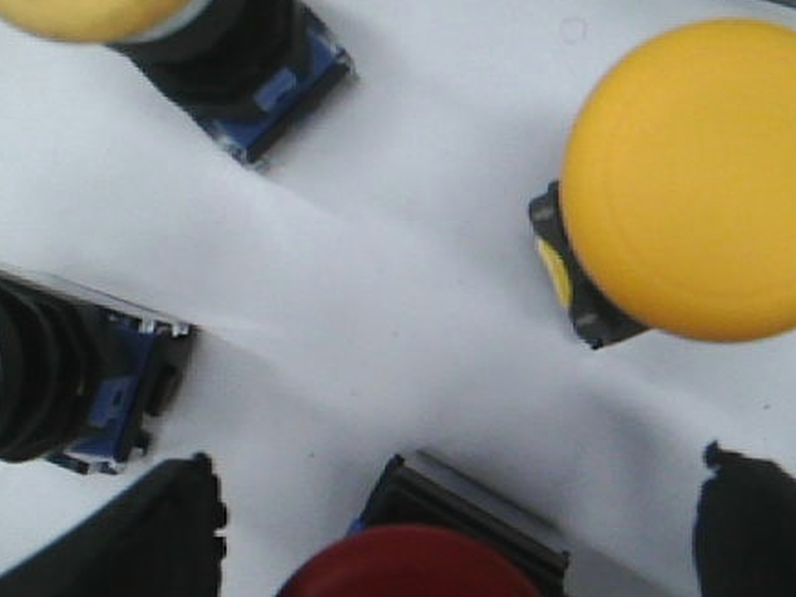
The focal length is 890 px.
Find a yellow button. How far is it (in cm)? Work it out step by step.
Location: (729, 170)
Edges: (727, 20), (727, 340)
Span in the image = 340 - 20 = 320 px
Physical span ≈ 3.7 cm
Distance = focal length * physical span / span in the image = 890 * 3.7 / 320 = 10.3 cm
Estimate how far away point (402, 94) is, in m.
0.184
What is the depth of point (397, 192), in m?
0.183
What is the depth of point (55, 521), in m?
0.184
